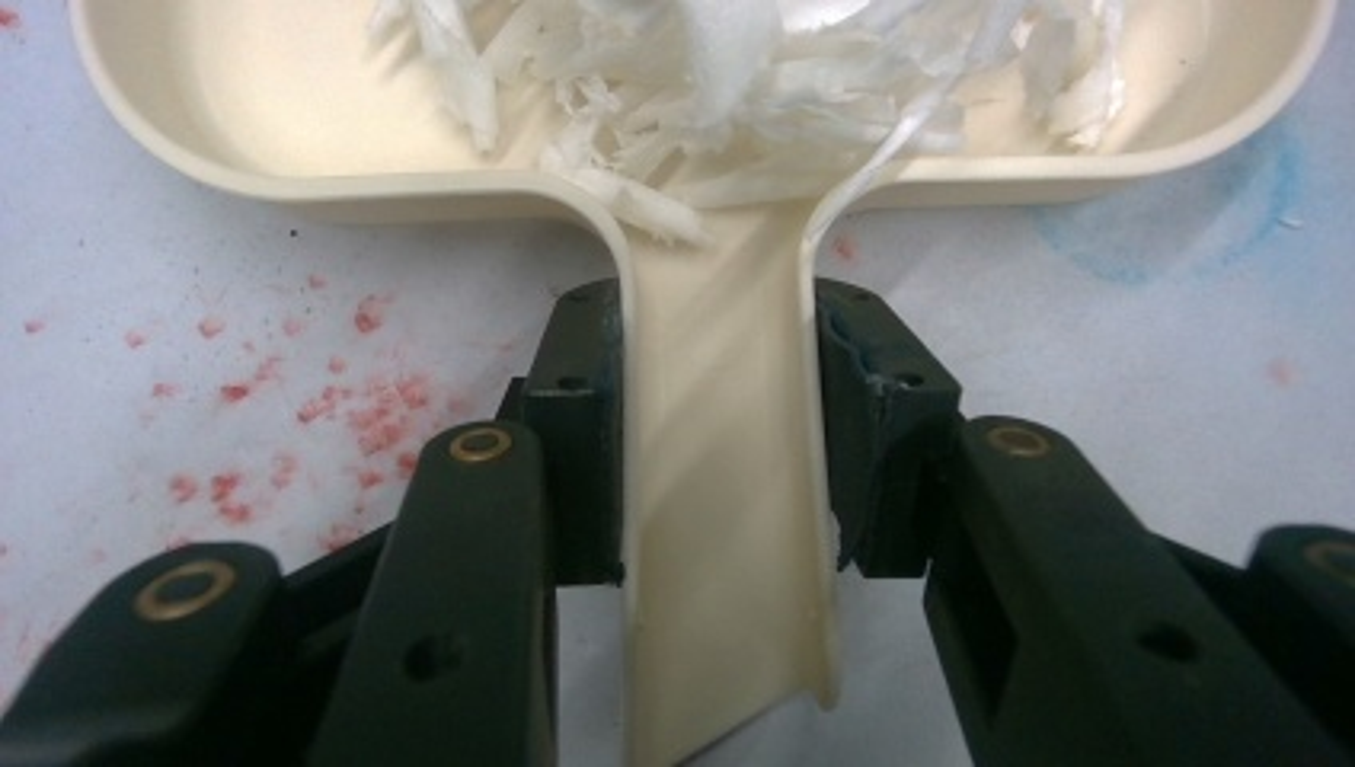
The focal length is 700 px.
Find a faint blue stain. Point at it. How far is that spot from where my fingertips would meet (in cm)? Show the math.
Where the fingertips would meet: pixel (708, 353), depth ≈ 10.8 cm
Faint blue stain: pixel (1174, 241), depth ≈ 11.0 cm
Forward = object depth - fingertip depth = 11.0 - 10.8 = 0.2 cm
Right of the fingertips ≈ 7.5 cm
Down from the fingertips ≈ -1.8 cm
Total distance = √(forward² + right² + down²) = √(0.2² + 7.5² + (-1.8)²) = 7.7 cm
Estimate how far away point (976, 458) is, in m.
0.07
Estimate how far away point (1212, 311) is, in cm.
10.9
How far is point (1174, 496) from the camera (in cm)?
10.7
